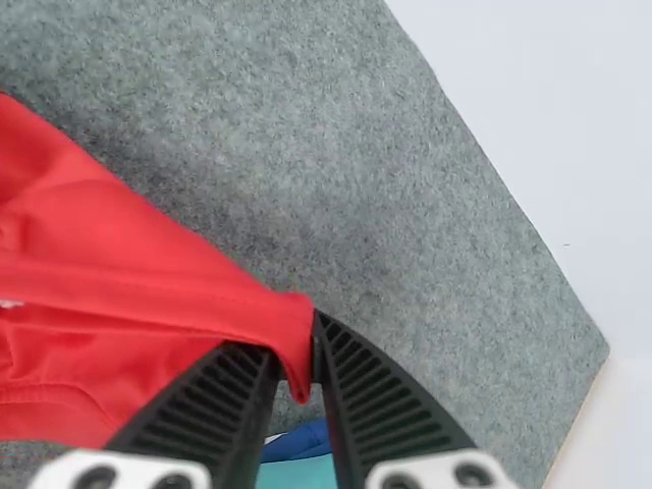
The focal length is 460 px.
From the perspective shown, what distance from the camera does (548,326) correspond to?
470mm

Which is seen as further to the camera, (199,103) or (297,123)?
(297,123)

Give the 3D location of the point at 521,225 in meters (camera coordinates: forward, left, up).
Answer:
(0.444, -0.179, 0.019)

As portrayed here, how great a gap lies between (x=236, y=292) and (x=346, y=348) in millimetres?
36

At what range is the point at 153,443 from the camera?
3.20 inches

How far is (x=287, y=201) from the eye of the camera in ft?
1.04

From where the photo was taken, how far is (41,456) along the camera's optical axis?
9.68 inches

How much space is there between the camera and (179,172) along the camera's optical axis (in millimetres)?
278

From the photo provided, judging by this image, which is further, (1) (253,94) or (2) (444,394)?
(2) (444,394)

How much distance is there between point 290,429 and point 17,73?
0.27 m

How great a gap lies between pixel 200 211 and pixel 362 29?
0.18m

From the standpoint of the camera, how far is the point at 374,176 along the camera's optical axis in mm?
353

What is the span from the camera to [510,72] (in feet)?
1.11

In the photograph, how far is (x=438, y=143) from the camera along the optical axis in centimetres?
38.5

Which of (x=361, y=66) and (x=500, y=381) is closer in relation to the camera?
(x=361, y=66)

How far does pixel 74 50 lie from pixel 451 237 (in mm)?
300

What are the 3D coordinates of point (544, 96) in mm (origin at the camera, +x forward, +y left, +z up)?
(338, -153, 109)

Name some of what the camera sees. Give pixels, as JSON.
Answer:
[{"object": "red shirt", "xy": [123, 276]}]
